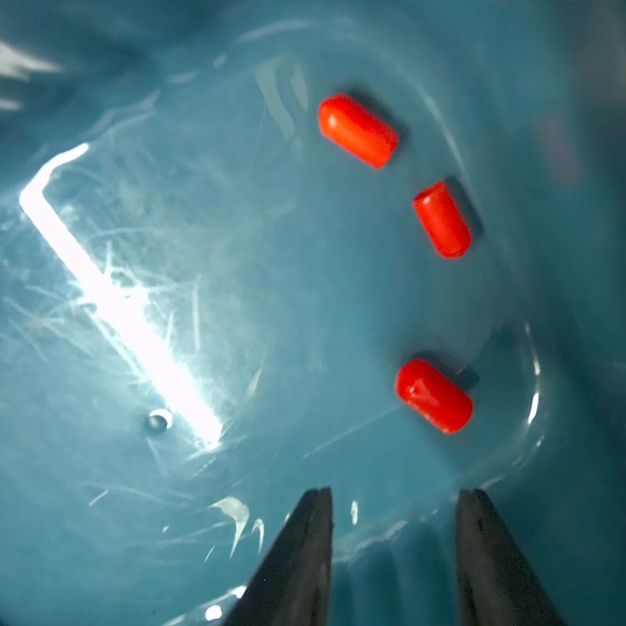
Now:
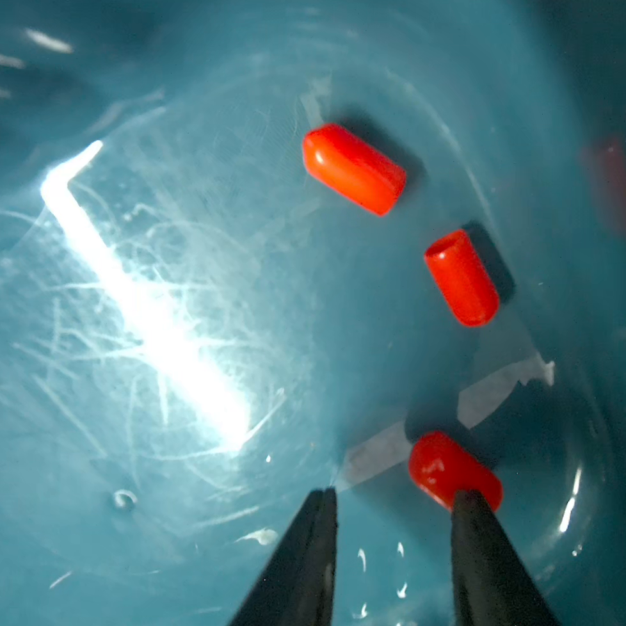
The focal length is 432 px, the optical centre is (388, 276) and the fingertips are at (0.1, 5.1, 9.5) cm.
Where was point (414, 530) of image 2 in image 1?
[403, 441]
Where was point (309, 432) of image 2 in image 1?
[317, 357]
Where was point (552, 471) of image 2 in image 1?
[514, 382]
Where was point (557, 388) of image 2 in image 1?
[518, 310]
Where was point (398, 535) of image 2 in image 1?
[389, 446]
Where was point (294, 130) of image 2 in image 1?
[307, 101]
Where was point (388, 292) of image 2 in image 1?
[383, 234]
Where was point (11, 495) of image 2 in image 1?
[60, 419]
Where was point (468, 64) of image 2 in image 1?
[444, 50]
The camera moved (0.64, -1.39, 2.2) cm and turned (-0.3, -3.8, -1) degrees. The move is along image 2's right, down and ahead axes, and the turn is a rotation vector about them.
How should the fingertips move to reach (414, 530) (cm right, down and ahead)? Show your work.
Same point in image 1: (403, 441)
Lens distortion: small
Without the rotation = (403, 441) rotated by (0.3, 3.8, 1) degrees = (429, 440)
Disparity in y = 440 - 530 = -90 px
Pixels from centre = 440 - 276 = 164 px
Depth = (focal length * move down - pixels from centre * move ahead) / disparity = (432 * (-1.39) - 164 * 2.2) / (-90) = (-600.48 - 360.8) / (-90) = -961.28 / (-90) = 10.7 cm
Right of the camera ≈ 0.6 cm
Down from the camera ≈ 5.9 cm
From the fingertips = (right, down, depth) - fingertips = (0.6, 5.9, 10.7) - (0.1, 5.1, 9.5) = (0.5, 0.8, 1.2) cm
Between the fingers? maybe
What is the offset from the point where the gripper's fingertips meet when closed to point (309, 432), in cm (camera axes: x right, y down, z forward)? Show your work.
Same point in image 1: (317, 357)
Lens distortion: small
Without the rotation = (317, 357) rotated by (0.3, 3.8, 1) degrees = (345, 353)
Disparity in y = 353 - 432 = -79 px
Pixels from centre = 353 - 276 = 77 px
Depth = (focal length * move down - pixels from centre * move ahead) / disparity = (432 * (-1.39) - 77 * 2.2) / (-79) = (-600.48 - 169.4) / (-79) = -769.88 / (-79) = 9.7 cm
Right of the camera ≈ -1.8 cm
Down from the camera ≈ 3.3 cm
From the fingertips = (right, down, depth) - fingertips = (-1.8, 3.3, 9.7) - (0.1, 5.1, 9.5) = (-1.9, -1.8, 0.2) cm
Between the fingers? maybe
